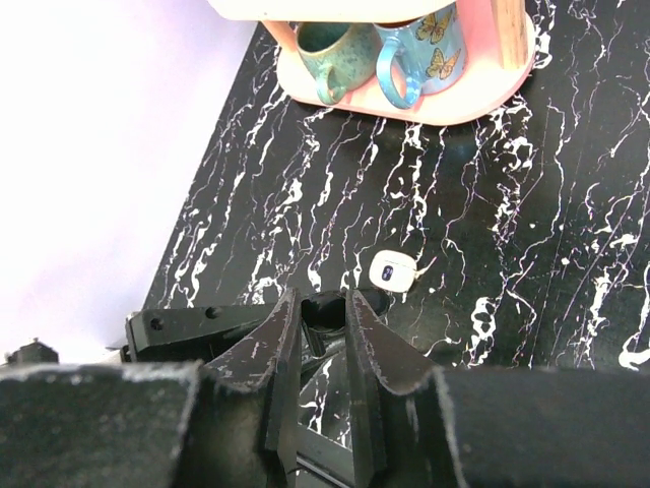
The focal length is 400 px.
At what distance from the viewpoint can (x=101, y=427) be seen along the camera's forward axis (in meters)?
0.031

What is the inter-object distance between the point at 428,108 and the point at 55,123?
1.702ft

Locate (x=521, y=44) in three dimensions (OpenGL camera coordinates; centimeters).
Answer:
(20.5, 21.7, -41.9)

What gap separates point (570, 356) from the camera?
1.203 feet

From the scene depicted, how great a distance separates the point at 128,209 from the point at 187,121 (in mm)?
195

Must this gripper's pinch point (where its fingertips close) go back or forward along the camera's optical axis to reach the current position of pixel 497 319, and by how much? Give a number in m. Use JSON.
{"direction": "forward", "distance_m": 0.257}

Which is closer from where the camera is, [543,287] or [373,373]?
[373,373]

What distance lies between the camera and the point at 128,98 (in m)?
0.637

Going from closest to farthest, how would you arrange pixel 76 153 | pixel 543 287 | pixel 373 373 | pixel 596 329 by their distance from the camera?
pixel 373 373 → pixel 596 329 → pixel 543 287 → pixel 76 153

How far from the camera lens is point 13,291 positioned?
559 millimetres

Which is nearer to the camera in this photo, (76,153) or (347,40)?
(347,40)

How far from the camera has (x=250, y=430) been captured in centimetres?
5.2

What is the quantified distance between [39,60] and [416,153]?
524mm

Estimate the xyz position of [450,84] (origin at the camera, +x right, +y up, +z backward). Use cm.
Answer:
(14.6, 19.7, -47.6)

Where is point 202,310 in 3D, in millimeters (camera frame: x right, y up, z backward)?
(-77, -38, -241)

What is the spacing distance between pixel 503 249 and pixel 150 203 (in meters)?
0.580

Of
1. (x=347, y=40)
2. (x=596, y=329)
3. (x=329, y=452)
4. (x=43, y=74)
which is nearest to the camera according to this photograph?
(x=596, y=329)

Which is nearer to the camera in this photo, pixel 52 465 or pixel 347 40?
pixel 52 465

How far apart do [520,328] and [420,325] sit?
3.98 inches

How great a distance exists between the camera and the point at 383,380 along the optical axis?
0.223 feet

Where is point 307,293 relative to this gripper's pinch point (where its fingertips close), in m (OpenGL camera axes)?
(-0.027, -0.040, -0.378)

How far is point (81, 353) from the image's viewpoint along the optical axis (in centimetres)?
65.2

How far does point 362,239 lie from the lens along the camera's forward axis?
20.17 inches

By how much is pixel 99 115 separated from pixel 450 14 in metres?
0.521

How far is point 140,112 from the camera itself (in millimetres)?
658

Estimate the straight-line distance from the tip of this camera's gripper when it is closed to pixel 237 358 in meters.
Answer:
0.067

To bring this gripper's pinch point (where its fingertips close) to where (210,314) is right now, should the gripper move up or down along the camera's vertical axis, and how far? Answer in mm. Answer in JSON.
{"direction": "down", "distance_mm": 21}
